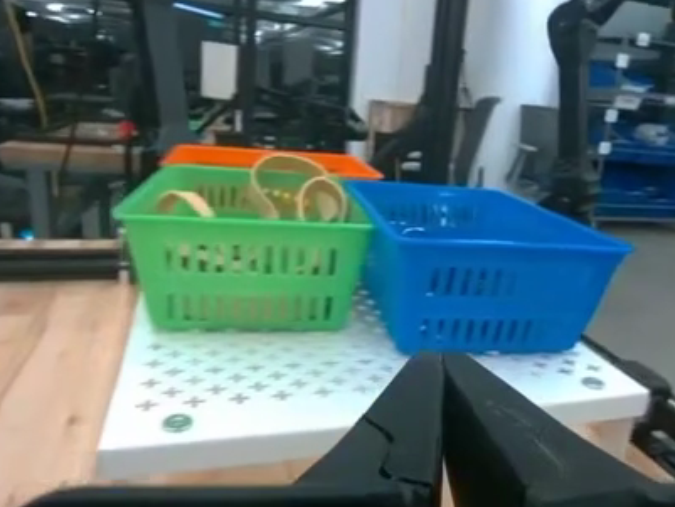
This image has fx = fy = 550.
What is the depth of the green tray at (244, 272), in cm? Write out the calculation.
Actual size ≈ 10.0 cm
Opposite edges: (130, 247), (366, 247)
Size in the image = 366 − 130 = 236 px
Distance from the camera = focal length × actual size ÷ size in the image = 550 × 10.0 ÷ 236 = 23.3 cm
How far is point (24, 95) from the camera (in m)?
3.918
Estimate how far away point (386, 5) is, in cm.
389.9
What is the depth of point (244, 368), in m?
0.227
